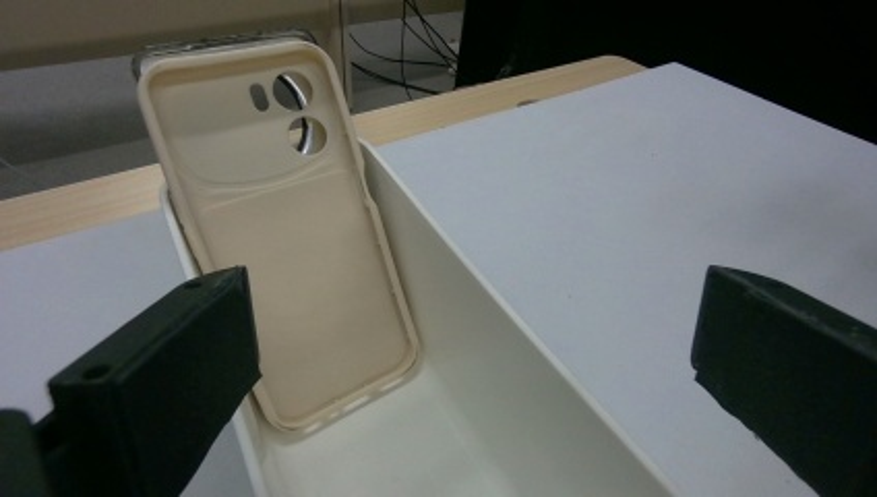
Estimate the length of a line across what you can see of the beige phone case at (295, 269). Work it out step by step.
Physical size ~ 17.1 cm
Endpoints: (225, 50), (340, 409)
Apparent size = sqrt((340 - 225)**2 + (409 - 50)**2) = 377 px
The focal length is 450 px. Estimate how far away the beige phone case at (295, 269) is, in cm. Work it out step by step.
Distance from the camera = focal length * physical size / apparent size = 450 * 17.1 / 377 = 20.4 cm
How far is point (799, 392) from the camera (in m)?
0.07
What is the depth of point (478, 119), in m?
0.46
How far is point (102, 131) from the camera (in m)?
1.60
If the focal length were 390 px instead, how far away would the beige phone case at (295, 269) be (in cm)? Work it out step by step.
Distance from the camera = focal length * physical size / apparent size = 390 * 17.1 / 377 = 17.7 cm
